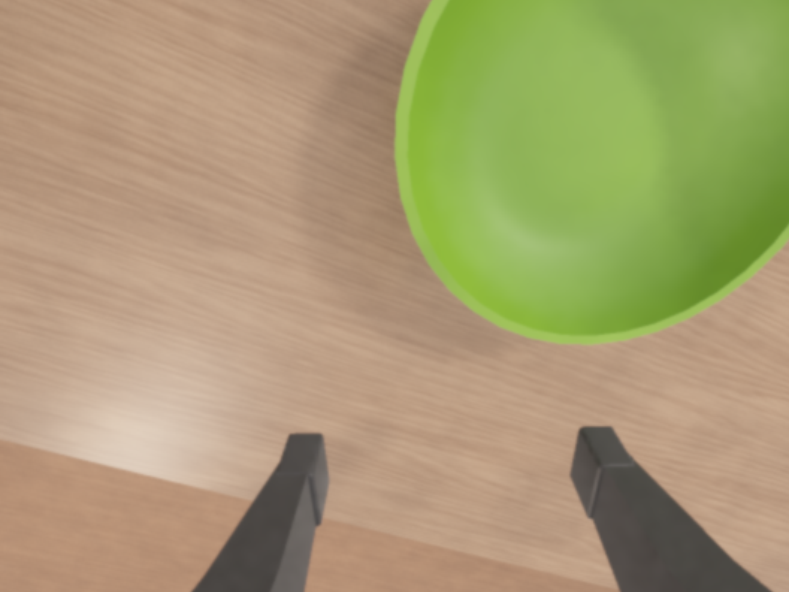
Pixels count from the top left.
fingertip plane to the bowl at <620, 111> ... 6 centimeters
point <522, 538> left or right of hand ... right
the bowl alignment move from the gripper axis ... right by 5 centimeters, up by 8 centimeters
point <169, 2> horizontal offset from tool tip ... left by 7 centimeters
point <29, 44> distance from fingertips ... 16 centimeters
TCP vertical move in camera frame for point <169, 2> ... up
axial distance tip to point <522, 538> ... 6 centimeters
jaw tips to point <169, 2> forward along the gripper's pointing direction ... 6 centimeters
